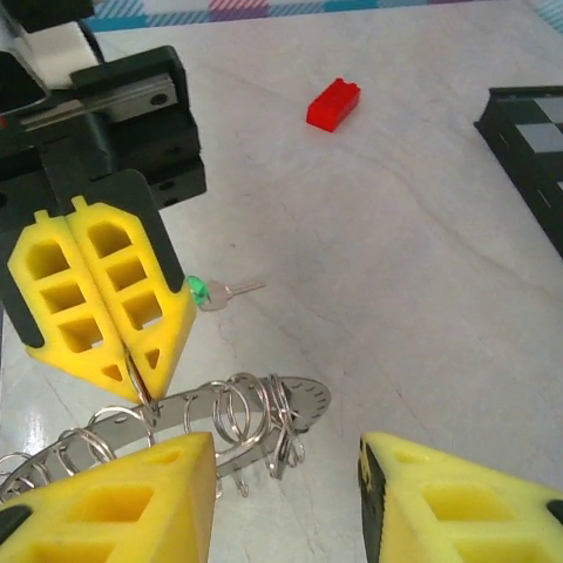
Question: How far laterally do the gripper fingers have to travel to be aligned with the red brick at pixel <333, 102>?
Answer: It's 5 centimetres to the right.

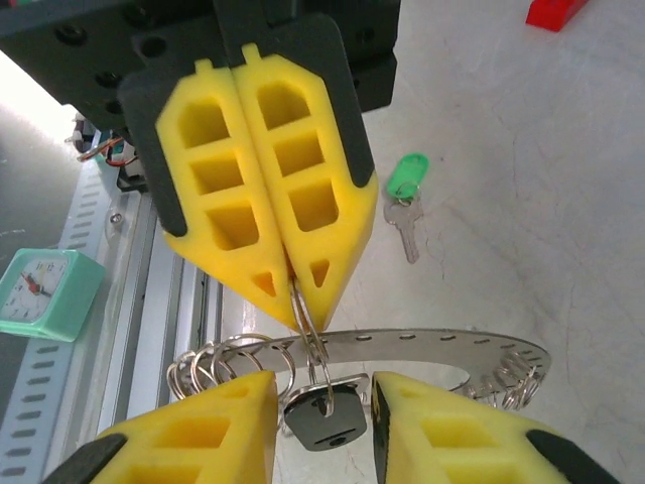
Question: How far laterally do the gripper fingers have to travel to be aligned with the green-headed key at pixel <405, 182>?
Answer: It's 6 centimetres to the right.

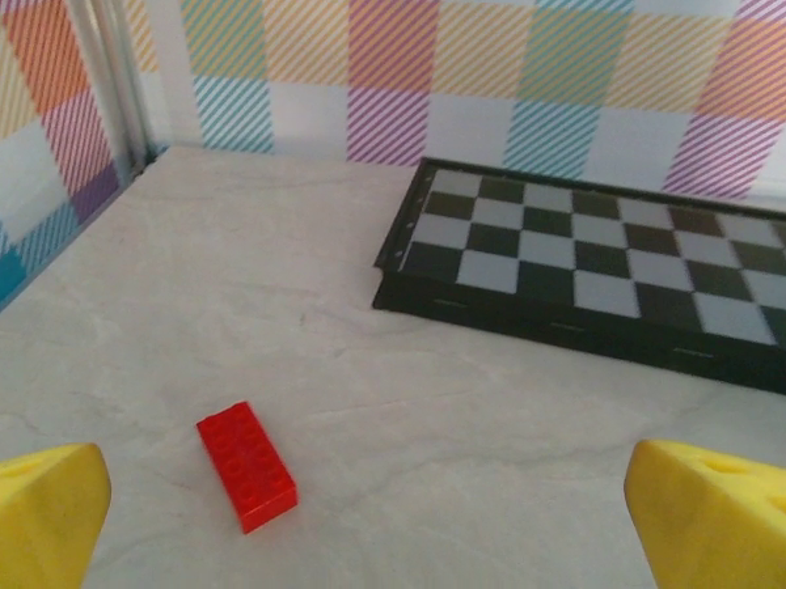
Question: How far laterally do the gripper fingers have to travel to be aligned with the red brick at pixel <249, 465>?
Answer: It's 6 centimetres to the left.

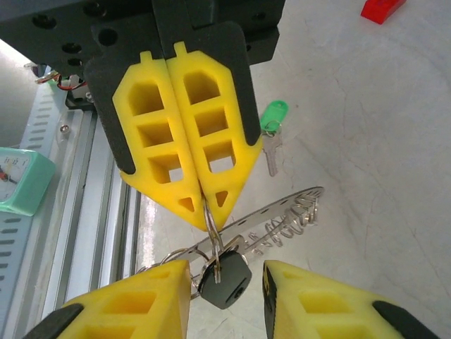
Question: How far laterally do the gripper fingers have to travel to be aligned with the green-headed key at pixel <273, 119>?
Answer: It's 5 centimetres to the right.

